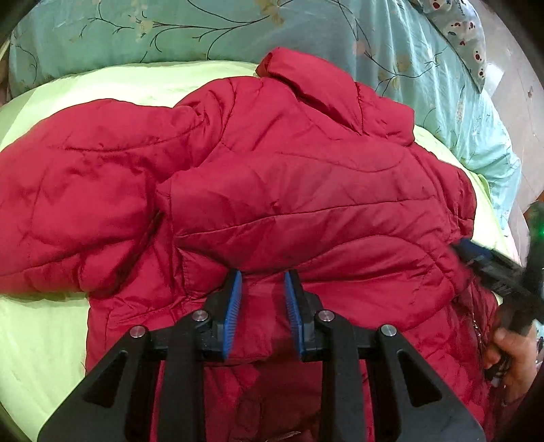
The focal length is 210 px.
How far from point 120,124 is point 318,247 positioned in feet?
0.437

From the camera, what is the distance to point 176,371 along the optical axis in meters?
0.046

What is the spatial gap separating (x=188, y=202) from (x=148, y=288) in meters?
0.050

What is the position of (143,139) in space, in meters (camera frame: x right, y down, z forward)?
(-0.066, -0.046, 0.097)

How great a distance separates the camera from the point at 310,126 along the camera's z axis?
0.154m

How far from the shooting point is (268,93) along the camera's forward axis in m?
0.151

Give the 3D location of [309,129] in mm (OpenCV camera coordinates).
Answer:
(37, -72, 149)

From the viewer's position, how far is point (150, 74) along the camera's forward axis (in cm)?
19.7

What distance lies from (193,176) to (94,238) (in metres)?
0.061

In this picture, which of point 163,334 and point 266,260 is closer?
point 163,334

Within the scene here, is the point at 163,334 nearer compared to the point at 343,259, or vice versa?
the point at 163,334

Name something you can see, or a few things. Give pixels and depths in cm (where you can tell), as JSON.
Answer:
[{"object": "patterned pillow", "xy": [458, 30]}, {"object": "light green sheet", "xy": [40, 333]}, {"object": "red quilted puffer jacket", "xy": [272, 190], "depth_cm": 10.3}]

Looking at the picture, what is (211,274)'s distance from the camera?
0.338 ft

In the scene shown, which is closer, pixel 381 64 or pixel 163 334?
pixel 163 334

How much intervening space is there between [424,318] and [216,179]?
0.154 meters

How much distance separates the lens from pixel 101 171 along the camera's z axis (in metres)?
0.085

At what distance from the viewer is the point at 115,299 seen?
0.089m

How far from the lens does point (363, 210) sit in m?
0.112
